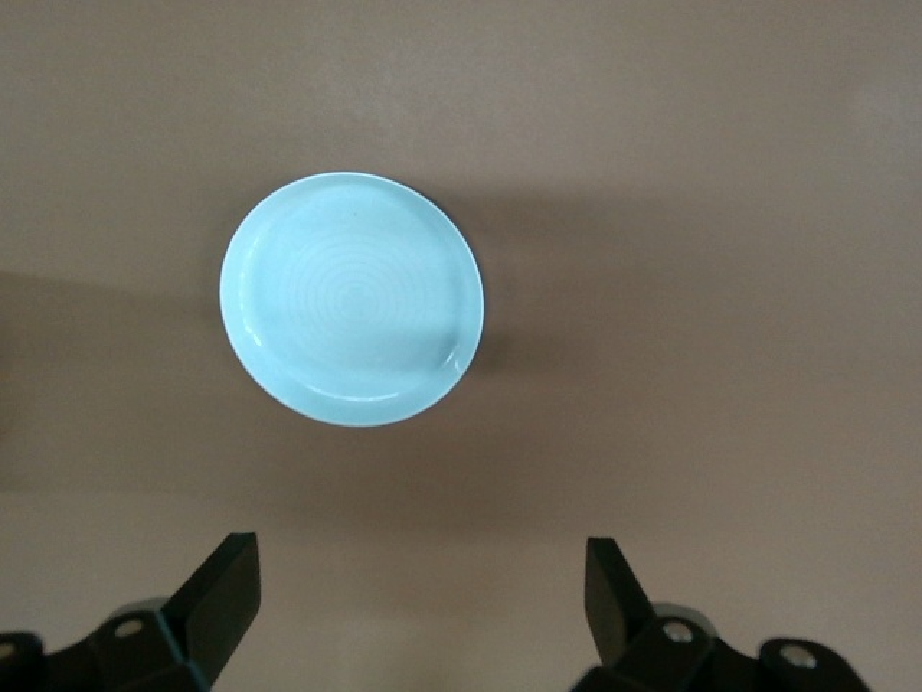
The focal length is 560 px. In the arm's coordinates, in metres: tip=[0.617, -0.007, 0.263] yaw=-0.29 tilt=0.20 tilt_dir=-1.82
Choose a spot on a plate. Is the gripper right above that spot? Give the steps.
Plate: pixel (353, 289)
Going straight down, the gripper lands at: (443, 319)
Gap right in the image ≈ -0.064 m
Gap up in the image ≈ 0.023 m
Image right, in the arm's axes = (cos(yaw), sin(yaw)) = (cos(-0.29), sin(-0.29)) = (0.958, -0.286)
Image up, in the arm's axes = (-sin(yaw), cos(yaw)) = (0.286, 0.958)
Move = gap right * image right + gap up * image up = -0.064 * (0.958, -0.286) + 0.023 * (0.286, 0.958) = (-0.055, 0.040) m
Goal = tip + move = (0.617, -0.007) + (-0.055, 0.040) = (0.562, 0.033) m
Length of the move = sqrt((-0.055)^2 + 0.040^2) = 0.068 m
Lined up (within 0.02 m)? 0.068 >= 0.02, so no
